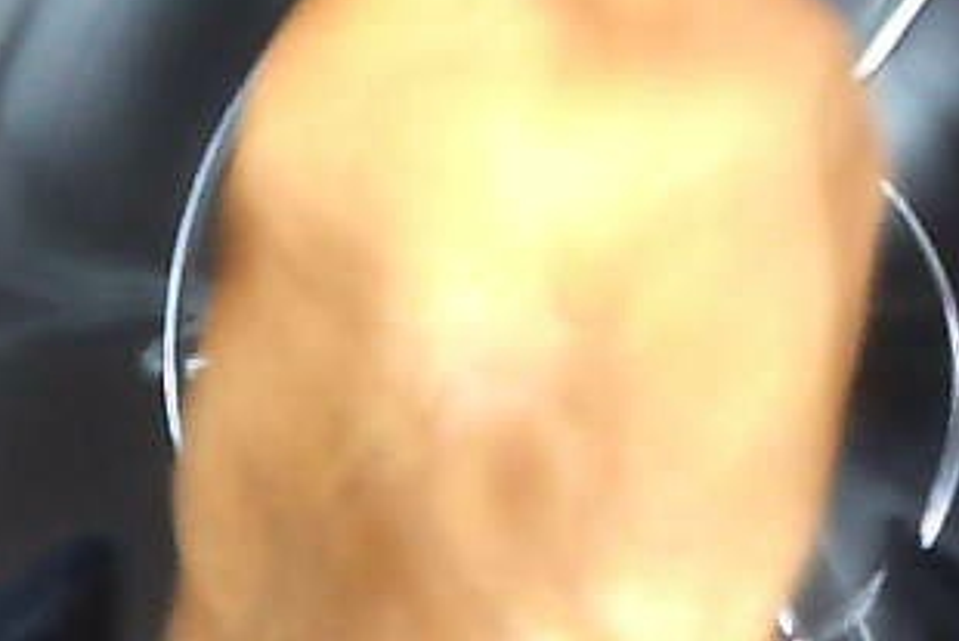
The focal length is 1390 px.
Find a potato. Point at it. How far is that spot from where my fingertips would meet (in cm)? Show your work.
Where the fingertips would meet: at (506, 578), depth: about 12.3 cm
Potato: at (515, 422), depth: about 9.6 cm
Forward = object depth - fingertip depth = 9.6 - 12.3 = -2.7 cm
Right of the fingertips: about 0.0 cm
Down from the fingertips: about -1.7 cm
Straight-line distance = sqrt(forward^2 + right^2 + down^2) = sqrt((-2.7)^2 + 0.0^2 + (-1.7)^2) = 3.2 cm
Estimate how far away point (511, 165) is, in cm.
9.5
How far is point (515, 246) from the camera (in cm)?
9.5
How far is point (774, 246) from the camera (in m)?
0.10
